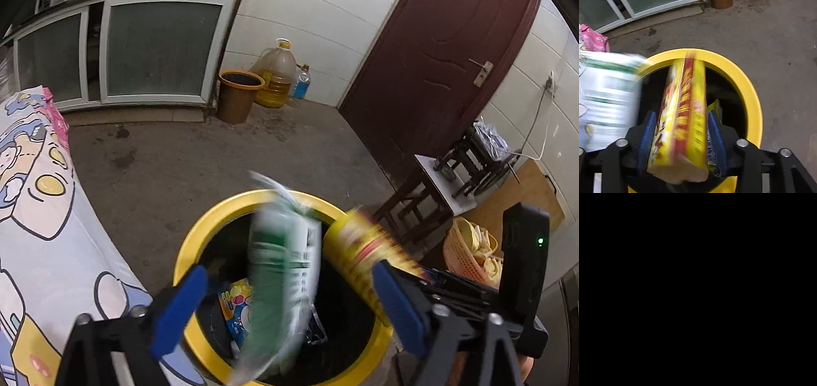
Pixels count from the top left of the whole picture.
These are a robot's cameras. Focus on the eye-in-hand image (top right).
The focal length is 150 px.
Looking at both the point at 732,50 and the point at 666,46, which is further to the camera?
the point at 666,46

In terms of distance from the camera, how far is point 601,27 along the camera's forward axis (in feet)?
4.05

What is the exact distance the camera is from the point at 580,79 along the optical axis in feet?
1.01

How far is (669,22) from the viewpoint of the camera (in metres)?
1.17

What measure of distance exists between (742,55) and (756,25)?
0.30 m

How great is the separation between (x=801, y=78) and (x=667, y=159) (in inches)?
32.53

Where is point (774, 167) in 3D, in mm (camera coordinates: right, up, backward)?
(45, -42, -73)

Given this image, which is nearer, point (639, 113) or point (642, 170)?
point (642, 170)

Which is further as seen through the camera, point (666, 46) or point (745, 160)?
point (666, 46)

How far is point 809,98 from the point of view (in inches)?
24.15

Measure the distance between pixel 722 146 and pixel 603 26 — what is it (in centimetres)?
167.4

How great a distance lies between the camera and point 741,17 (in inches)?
38.72

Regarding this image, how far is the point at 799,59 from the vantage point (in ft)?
2.36

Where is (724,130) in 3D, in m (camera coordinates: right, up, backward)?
(0.018, -0.023, -0.099)

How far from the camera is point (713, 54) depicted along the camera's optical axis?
0.24 m

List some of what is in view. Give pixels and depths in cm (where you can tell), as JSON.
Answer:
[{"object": "yellow-and-red snack box", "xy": [687, 112], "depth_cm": 10.7}, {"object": "green-and-white packet", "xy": [610, 97]}]

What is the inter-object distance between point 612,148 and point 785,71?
0.84 meters

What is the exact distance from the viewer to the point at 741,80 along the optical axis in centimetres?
20.6
